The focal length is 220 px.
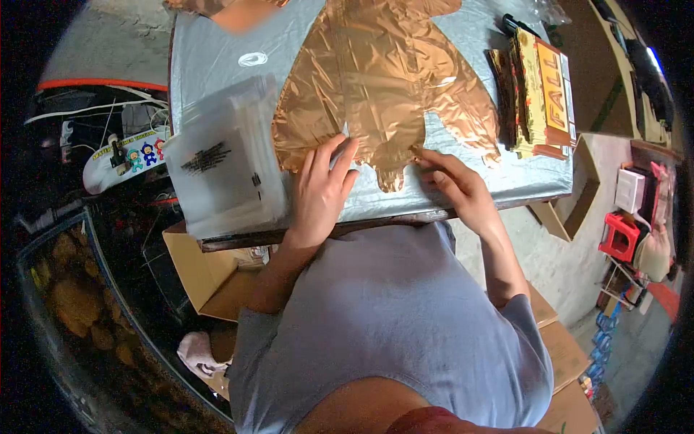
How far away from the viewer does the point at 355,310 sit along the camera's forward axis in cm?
21.9

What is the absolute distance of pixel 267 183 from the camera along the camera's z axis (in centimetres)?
34.2

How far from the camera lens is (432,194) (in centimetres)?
36.0

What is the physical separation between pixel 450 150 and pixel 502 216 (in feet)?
3.23

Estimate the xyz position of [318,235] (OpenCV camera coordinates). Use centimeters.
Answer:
(-4.9, 3.0, 31.0)

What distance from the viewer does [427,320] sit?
0.19 m

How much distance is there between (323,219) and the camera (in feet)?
0.98

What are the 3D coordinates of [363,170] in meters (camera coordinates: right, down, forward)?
(0.017, -0.072, 0.354)

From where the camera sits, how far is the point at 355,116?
12.94 inches

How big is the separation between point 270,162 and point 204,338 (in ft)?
2.55

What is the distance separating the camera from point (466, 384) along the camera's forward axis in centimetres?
13.5

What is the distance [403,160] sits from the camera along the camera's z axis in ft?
1.13

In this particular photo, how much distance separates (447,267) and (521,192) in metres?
0.26

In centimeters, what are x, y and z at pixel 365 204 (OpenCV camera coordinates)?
(2.1, -1.7, 37.1)

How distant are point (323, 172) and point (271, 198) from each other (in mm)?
119

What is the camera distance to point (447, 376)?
0.14 m
